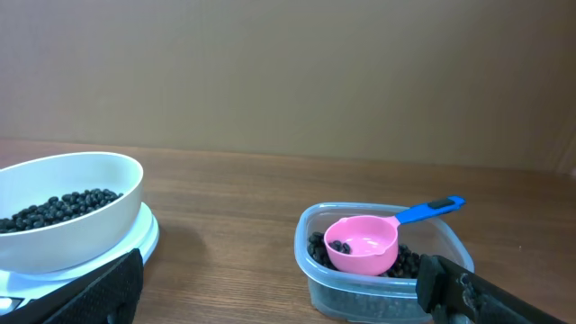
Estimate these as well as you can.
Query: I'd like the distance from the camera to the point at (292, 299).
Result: 30.4cm
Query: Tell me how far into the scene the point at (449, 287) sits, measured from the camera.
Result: 8.2cm
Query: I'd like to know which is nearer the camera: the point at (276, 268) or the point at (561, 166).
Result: The point at (276, 268)
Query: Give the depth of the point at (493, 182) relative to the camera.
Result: 55.4cm
